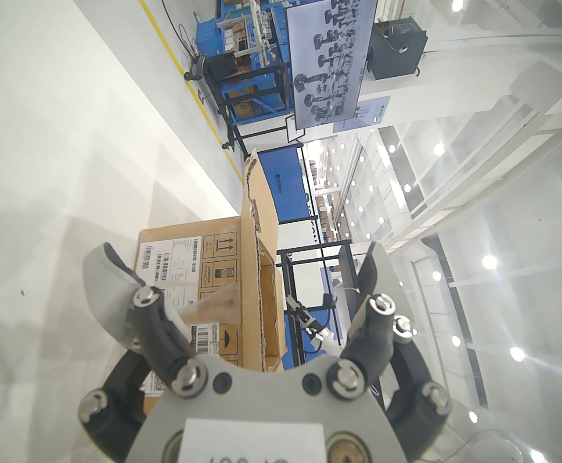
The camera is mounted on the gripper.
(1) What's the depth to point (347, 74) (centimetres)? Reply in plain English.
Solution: From where the picture was taken, point (347, 74) is about 227.3 centimetres away.
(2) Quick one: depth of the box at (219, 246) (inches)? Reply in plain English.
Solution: The distance from the camera to the box at (219, 246) is 10.8 inches.
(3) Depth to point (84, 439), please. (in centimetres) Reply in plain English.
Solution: Point (84, 439) is at a depth of 17.0 centimetres.
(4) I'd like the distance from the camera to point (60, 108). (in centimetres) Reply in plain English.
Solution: Relative to the camera, point (60, 108) sits at a depth of 20.3 centimetres.
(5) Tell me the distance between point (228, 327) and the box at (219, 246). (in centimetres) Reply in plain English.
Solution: The segment joining point (228, 327) and the box at (219, 246) has a length of 9.9 centimetres.
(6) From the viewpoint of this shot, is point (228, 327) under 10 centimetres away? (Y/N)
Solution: N
